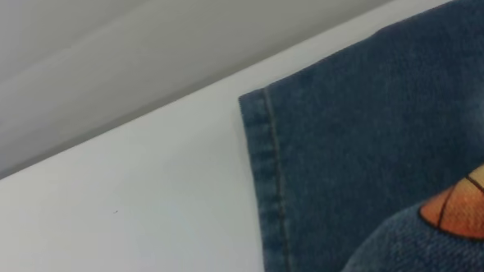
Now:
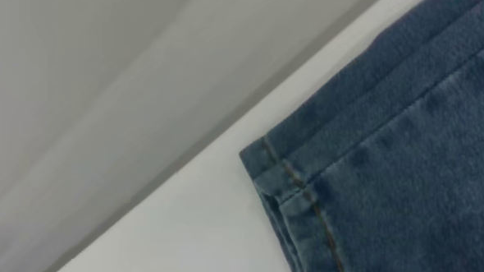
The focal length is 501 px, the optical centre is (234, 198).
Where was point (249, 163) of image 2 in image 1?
[245, 107]
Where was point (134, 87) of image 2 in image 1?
[155, 15]
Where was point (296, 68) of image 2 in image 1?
[305, 38]
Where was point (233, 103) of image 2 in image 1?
[242, 54]
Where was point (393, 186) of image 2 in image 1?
[362, 152]
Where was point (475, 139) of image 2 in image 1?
[435, 129]
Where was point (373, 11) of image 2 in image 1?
[380, 8]
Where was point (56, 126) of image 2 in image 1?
[73, 29]
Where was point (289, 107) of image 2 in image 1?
[291, 69]
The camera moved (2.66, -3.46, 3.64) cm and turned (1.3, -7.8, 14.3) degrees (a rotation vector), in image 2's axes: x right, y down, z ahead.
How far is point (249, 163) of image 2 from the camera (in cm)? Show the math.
Same point in image 1: (245, 107)
Lens distortion: small
With the camera's turn undone = (245, 107) rotated by (-1.3, 7.8, -14.3) degrees = (291, 109)
Disparity in y = 109 − 163 = -54 px
Pixels from centre = 109 − 198 = -89 px
Depth = (focal length × move down − pixels from centre × move ahead) ÷ disparity = (501 × (-3.46) − (-89) × 3.64) ÷ (-54) = (-1733.46 − (-323.96)) ÷ (-54) = -1409.5 ÷ (-54) = 26.1 cm
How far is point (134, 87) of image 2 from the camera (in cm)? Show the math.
Same point in image 1: (155, 15)
Lens distortion: small
With the camera's turn undone = (155, 15) rotated by (-1.3, 7.8, -14.3) degrees = (183, 47)
Disparity in x = 183 − 134 = 49 px
Pixels from centre = 183 − 234 = -51 px
Depth = (focal length × move right − pixels from centre × move ahead) ÷ disparity = (501 × 2.66 − (-51) × 3.64) ÷ 49 = (1332.66 − (-185.64)) ÷ 49 = 1518.3 ÷ 49 = 31.0 cm
